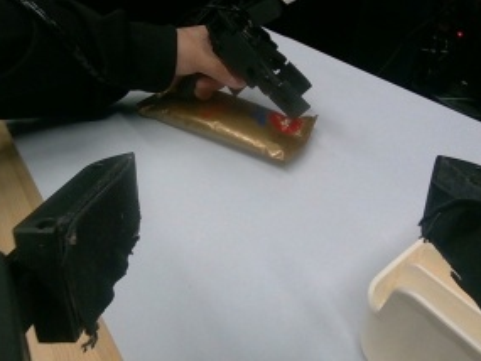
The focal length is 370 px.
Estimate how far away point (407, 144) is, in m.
0.431
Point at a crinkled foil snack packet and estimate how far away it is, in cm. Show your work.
Pixel: (225, 118)
Edges: (145, 99), (307, 141)
Apparent size = sqrt((307 - 145)^2 + (141 - 99)^2) = 167 px
True size ≈ 20.1 cm
Depth = focal length * true size / apparent size = 370 * 20.1 / 167 = 44.5 cm
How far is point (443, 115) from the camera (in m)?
0.496
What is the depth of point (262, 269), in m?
0.277
